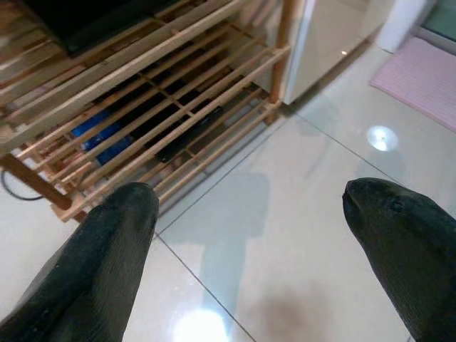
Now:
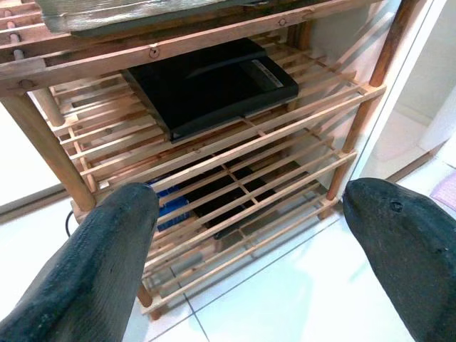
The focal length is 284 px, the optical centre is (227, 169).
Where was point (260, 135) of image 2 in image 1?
[173, 33]
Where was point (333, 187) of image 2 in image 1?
[274, 89]
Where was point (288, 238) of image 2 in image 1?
[238, 148]
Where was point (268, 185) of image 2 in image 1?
[202, 95]
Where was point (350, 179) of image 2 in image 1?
[288, 78]
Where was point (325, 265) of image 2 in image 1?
[276, 166]
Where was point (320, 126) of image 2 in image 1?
[252, 23]
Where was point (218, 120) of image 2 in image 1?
[121, 23]
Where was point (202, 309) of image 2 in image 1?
[165, 230]
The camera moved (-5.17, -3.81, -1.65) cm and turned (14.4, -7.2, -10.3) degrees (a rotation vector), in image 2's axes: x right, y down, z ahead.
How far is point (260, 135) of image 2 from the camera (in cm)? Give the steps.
Same point in image 1: (173, 33)
Lens distortion: small
Corrected for the turn = (173, 33) rotated by (-14.4, 7.2, 10.3) degrees = (229, 110)
Shift in x = 229 − 260 = -31 px
Pixels from centre = 229 − 227 = 2 px
Depth = (focal length × move right − pixels from centre × move ahead) ÷ shift = (284 × (-5.17) − 2 × (-1.65)) ÷ (-31) = (-1468.28 − (-3.3)) ÷ (-31) = -1464.98 ÷ (-31) = 47.3 cm
